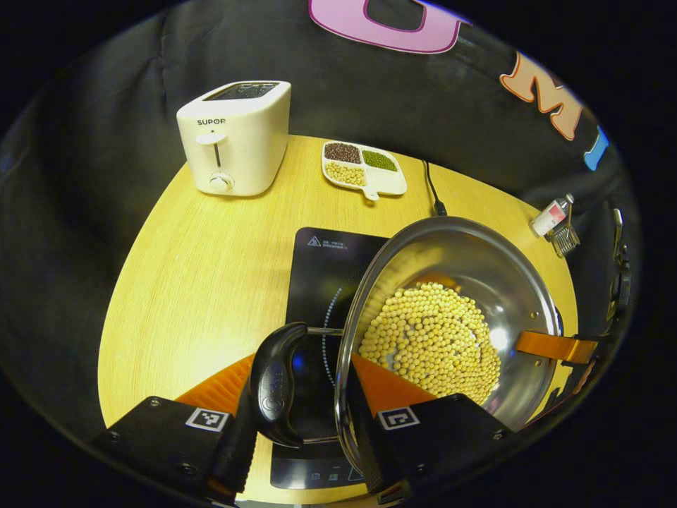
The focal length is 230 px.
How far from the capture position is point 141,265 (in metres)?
0.200

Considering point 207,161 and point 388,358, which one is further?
point 207,161

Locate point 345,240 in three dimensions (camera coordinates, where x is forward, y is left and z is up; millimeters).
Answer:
(235, -8, 15)

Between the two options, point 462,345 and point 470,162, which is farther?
point 470,162

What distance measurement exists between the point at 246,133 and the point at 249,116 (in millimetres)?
24

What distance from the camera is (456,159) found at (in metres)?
0.464

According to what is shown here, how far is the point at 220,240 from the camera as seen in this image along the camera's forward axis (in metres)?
0.248

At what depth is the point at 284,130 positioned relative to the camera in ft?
1.002

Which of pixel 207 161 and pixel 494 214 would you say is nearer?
pixel 207 161

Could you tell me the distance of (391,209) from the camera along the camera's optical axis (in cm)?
35.2

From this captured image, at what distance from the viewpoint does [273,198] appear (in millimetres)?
303

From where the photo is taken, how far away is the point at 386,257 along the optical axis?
139 mm

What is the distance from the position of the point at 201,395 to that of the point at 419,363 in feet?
0.552

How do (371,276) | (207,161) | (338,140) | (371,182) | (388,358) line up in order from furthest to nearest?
(338,140) → (371,182) → (207,161) → (388,358) → (371,276)

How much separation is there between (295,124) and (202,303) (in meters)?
0.418

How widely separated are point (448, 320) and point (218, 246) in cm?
26.9

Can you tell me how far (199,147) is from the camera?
20.6 cm

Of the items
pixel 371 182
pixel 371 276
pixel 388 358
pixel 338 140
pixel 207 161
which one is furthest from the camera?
pixel 338 140

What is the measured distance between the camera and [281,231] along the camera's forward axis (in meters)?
0.276

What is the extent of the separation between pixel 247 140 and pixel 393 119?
0.331 metres

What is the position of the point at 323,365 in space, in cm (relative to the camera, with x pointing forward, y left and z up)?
(17.1, 1.0, -10.7)

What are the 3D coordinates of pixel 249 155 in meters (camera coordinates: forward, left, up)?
(0.228, 0.100, 0.134)

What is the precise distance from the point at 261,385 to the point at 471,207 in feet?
1.736
